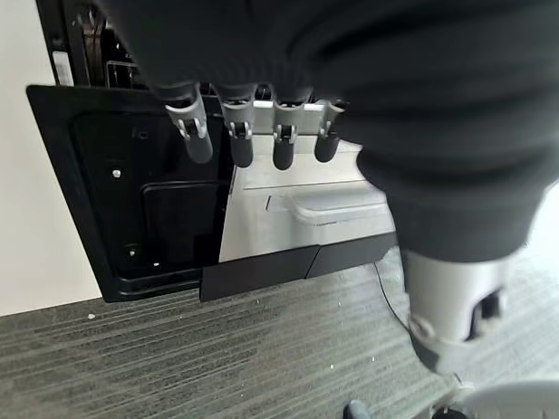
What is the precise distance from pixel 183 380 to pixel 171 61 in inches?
27.30

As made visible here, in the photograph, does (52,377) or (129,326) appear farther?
(129,326)

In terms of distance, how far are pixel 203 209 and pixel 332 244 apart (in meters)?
0.185

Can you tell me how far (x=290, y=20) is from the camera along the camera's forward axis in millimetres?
57

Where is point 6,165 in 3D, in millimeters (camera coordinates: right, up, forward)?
(-388, 63, 411)

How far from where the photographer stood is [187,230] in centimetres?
28.4

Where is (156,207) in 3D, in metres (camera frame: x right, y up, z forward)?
(-0.110, 0.001, 0.254)

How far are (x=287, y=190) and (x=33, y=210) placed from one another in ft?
1.488

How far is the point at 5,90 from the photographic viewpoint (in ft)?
1.158

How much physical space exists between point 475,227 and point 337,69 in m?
0.045

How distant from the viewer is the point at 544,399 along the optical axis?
27.6 centimetres

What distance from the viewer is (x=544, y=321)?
102.0cm

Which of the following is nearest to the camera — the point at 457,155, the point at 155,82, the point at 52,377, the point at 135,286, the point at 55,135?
the point at 457,155

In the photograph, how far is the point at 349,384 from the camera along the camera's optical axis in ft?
2.234

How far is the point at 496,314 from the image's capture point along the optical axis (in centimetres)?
8.2

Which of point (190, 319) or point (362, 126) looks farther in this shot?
point (190, 319)

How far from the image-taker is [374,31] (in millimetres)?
52

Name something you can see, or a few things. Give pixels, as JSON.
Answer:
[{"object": "dishwasher door", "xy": [151, 203]}]
